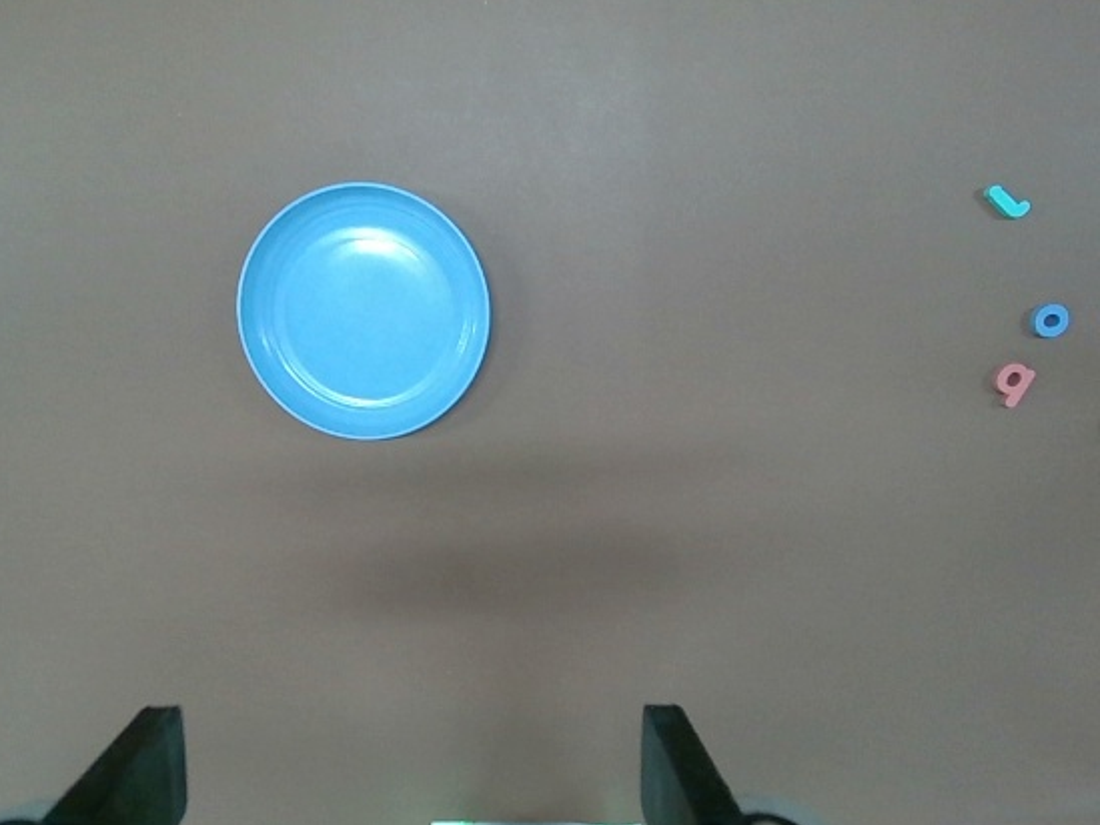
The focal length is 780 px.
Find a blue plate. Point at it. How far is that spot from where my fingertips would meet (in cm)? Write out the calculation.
Where the fingertips would meet: at (416, 723), depth ≈ 16.4 cm
Blue plate: at (363, 299), depth ≈ 61.6 cm
Ahead = object depth - fingertip depth = 61.6 - 16.4 = 45.2 cm
Right of the fingertips ≈ -7.0 cm
Down from the fingertips ≈ -16.6 cm
Total distance = √(ahead² + right² + down²) = √(45.2² + (-7.0)² + (-16.6)²) = 48.7 cm
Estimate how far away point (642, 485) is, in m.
0.641
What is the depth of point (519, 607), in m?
0.671
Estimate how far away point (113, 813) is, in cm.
12.0
